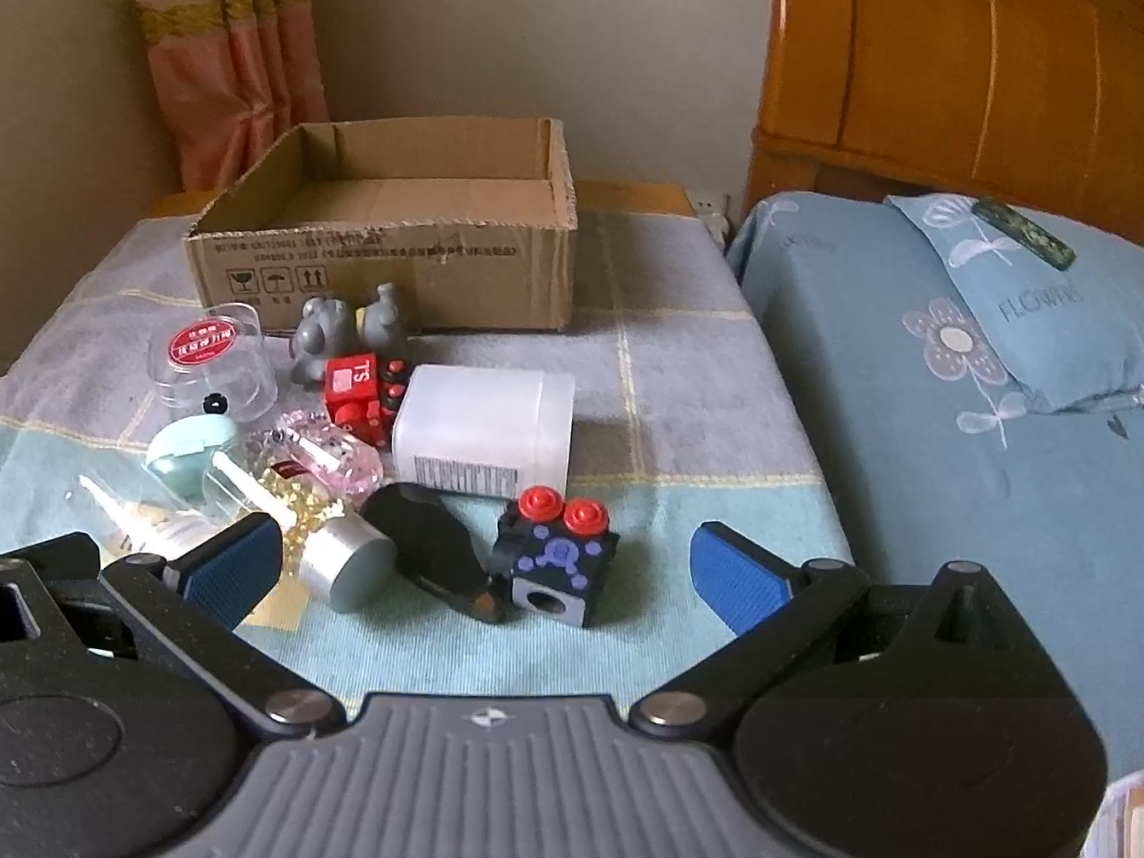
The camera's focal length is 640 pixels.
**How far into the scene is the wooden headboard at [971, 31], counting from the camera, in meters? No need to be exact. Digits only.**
0.63

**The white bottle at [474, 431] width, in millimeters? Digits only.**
80

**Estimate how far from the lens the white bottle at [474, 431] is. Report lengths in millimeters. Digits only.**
288

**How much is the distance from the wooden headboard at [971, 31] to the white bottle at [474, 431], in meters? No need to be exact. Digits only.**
0.97

